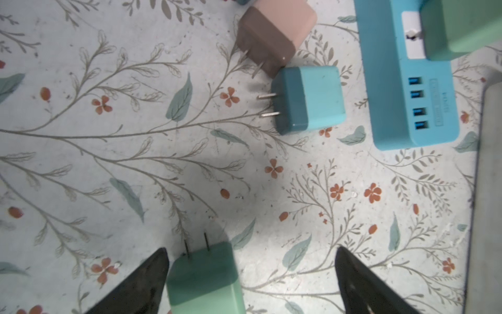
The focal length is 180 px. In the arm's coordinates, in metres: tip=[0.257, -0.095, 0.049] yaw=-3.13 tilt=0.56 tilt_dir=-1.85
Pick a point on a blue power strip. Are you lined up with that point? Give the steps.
Blue power strip: at (414, 115)
Where the gripper would land: (240, 232)
Gap right in the picture ≈ 0.130 m
Gap up in the picture ≈ 0.083 m
Picture right, in the arm's axes = (cos(yaw), sin(yaw)) = (cos(-3.13), sin(-3.13)) = (-1.000, -0.012)
Picture up, in the arm's axes = (-sin(yaw), cos(yaw)) = (0.012, -1.000)
Move = gap right · picture right + gap up · picture up = 0.130 · (-1.000, -0.012) + 0.083 · (0.012, -1.000) = (-0.129, -0.085) m
Target = tip + move = (0.257, -0.095) + (-0.129, -0.085) = (0.128, -0.180) m
Length of the move = √((-0.129)² + (-0.085)²) = 0.154 m
Lined up (within 0.02 m)? 0.154 ≥ 0.02, so no
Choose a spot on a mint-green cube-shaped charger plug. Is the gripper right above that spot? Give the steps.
Mint-green cube-shaped charger plug: at (189, 282)
Where the gripper would land: (240, 232)
Gap right in the picture ≈ -0.031 m
Gap up in the picture ≈ -0.010 m
Picture right, in the arm's axes = (cos(yaw), sin(yaw)) = (cos(-3.13), sin(-3.13)) = (-1.000, -0.012)
Picture up, in the arm's axes = (-sin(yaw), cos(yaw)) = (0.012, -1.000)
Move = gap right · picture right + gap up · picture up = -0.031 · (-1.000, -0.012) + (-0.010) · (0.012, -1.000) = (0.031, 0.010) m
Target = tip + move = (0.257, -0.095) + (0.031, 0.010) = (0.288, -0.085) m
Length of the move = √(0.031² + 0.010²) = 0.033 m
Lined up (within 0.02 m)? 0.033 ≥ 0.02, so no
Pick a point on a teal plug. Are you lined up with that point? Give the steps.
Teal plug: at (307, 96)
Where the gripper would land: (240, 232)
Gap right in the picture ≈ 0.042 m
Gap up in the picture ≈ 0.091 m
Picture right, in the arm's axes = (cos(yaw), sin(yaw)) = (cos(-3.13), sin(-3.13)) = (-1.000, -0.012)
Picture up, in the arm's axes = (-sin(yaw), cos(yaw)) = (0.012, -1.000)
Move = gap right · picture right + gap up · picture up = 0.042 · (-1.000, -0.012) + 0.091 · (0.012, -1.000) = (-0.041, -0.092) m
Target = tip + move = (0.257, -0.095) + (-0.041, -0.092) = (0.216, -0.187) m
Length of the move = √((-0.041)² + (-0.092)²) = 0.101 m
Lined up (within 0.02 m)? 0.101 ≥ 0.02, so no
